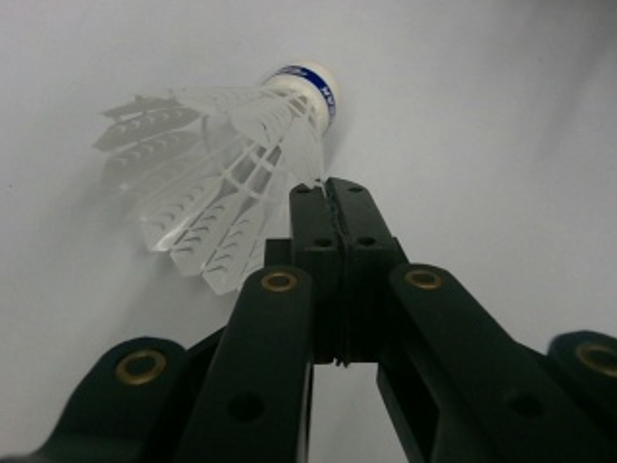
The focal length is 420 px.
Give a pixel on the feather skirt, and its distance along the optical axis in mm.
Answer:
(207, 168), 122 mm

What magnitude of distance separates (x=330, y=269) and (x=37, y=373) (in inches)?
3.95

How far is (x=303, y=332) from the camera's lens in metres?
0.064

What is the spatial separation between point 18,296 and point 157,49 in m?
0.097

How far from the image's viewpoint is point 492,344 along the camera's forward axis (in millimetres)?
61

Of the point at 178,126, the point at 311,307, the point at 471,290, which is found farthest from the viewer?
the point at 471,290

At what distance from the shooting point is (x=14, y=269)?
126 millimetres

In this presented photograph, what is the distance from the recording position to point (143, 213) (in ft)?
0.426

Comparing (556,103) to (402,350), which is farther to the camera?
(556,103)

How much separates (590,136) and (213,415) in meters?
0.211

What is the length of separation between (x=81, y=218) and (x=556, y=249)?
0.598ft

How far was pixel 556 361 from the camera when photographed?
0.061m

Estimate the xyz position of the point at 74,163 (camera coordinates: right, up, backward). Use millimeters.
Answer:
(-78, 23, -137)

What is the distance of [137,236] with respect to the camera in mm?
136

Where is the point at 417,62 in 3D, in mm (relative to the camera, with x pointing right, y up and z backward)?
(46, 72, -179)

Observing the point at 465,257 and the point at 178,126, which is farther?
the point at 465,257

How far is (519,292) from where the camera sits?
0.168 metres

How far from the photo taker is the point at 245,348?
0.198ft
